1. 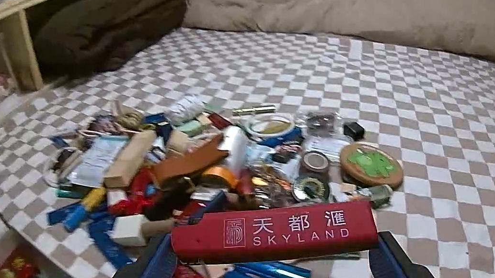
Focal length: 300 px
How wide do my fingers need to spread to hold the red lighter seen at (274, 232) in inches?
0.8 inches
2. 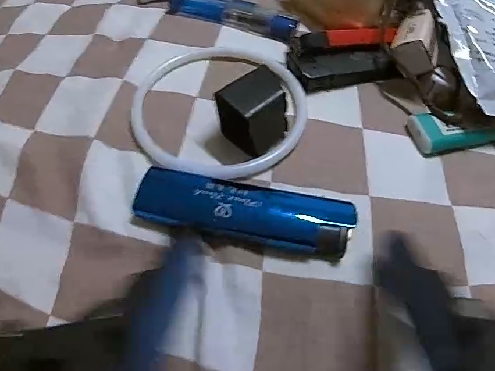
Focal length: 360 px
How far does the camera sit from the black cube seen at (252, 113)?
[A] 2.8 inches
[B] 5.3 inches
B
